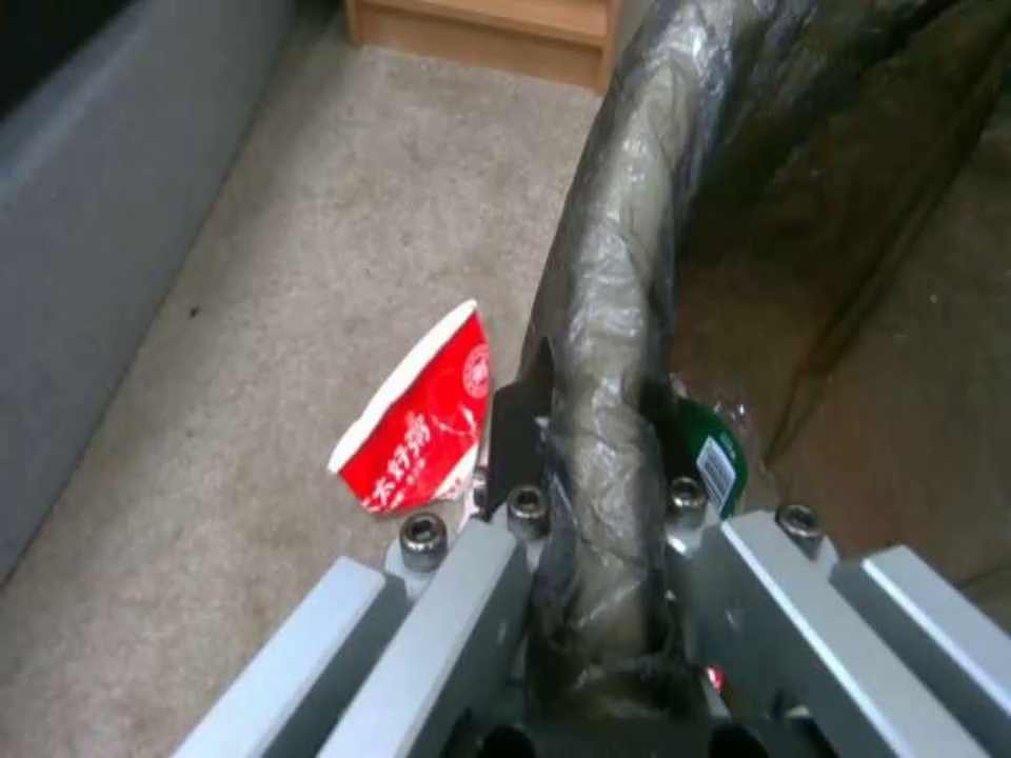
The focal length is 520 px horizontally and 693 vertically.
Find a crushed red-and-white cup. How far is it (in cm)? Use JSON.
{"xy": [419, 426], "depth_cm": 45.3}
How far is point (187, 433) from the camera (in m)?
0.483
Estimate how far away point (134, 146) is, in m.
0.461
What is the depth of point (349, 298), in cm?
57.2
